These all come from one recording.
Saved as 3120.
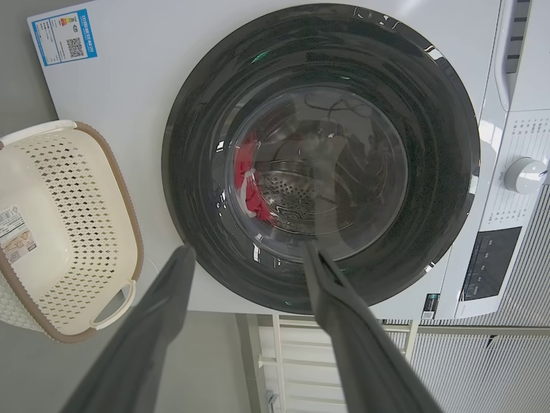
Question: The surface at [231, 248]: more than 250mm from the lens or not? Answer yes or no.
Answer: yes

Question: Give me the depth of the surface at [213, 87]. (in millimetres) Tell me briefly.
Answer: About 362mm.

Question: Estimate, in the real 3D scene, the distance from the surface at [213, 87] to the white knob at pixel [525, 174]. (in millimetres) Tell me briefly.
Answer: 446mm

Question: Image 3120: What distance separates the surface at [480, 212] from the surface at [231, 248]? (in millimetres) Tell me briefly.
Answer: They're about 390mm apart.

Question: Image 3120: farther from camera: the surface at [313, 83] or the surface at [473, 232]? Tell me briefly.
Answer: That would be the surface at [473, 232].

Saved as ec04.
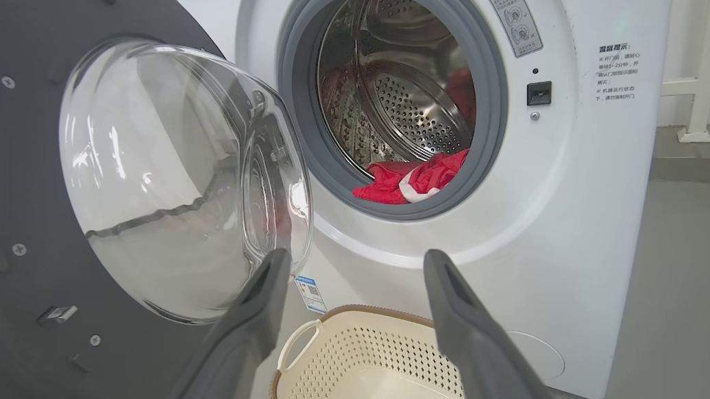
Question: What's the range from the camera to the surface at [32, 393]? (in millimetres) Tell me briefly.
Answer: Its depth is about 168mm.

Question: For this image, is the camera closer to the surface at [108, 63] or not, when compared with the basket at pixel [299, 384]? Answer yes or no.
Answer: yes

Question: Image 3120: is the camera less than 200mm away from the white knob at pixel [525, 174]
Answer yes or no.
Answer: no

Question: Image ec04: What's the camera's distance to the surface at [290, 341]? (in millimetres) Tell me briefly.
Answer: The surface at [290, 341] sits about 496mm away.

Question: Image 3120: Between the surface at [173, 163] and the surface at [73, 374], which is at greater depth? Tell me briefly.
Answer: That's the surface at [73, 374].

